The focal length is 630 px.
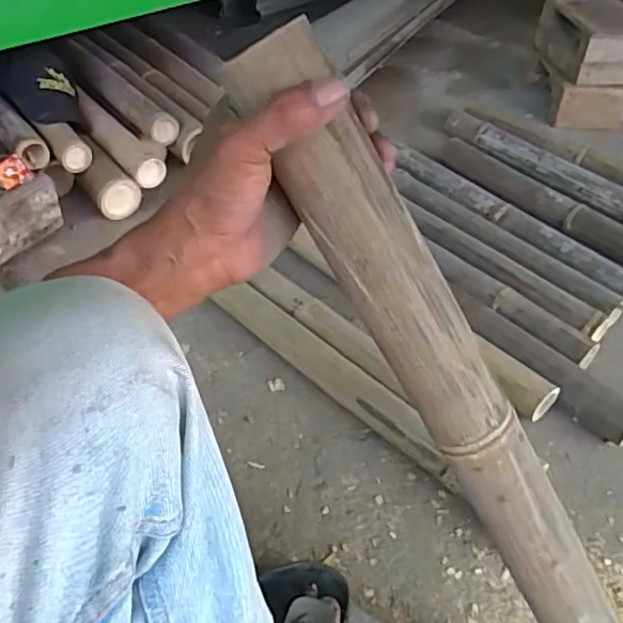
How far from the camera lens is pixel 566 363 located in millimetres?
984

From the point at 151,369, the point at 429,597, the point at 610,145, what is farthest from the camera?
the point at 610,145

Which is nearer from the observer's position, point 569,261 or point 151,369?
point 151,369

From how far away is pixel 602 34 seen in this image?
161.6cm

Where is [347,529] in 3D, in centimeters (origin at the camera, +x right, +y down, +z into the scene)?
(4.4, 27.4, 81.5)

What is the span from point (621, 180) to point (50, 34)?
1266 mm

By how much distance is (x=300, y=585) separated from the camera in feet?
2.184

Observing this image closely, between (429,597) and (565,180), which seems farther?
(565,180)

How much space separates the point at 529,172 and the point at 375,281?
1217 mm

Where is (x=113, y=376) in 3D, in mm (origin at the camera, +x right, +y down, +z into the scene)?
(-79, 26, 249)

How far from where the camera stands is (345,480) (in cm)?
86.5

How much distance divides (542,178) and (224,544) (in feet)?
4.208

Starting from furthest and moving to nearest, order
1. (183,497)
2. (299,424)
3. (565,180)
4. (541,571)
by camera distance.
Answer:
(565,180) > (299,424) > (541,571) > (183,497)

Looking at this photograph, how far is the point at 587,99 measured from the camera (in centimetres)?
169.5

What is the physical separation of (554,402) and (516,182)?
615 mm

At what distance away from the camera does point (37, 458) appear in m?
0.239

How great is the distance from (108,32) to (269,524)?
1598mm

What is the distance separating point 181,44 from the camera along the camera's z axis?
7.054ft

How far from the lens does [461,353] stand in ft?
1.331

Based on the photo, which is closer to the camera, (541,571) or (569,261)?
(541,571)

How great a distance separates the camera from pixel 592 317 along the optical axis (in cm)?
106.3

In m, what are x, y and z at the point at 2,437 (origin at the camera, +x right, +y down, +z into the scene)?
(-0.118, 0.048, 0.237)

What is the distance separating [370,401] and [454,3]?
206.8 centimetres
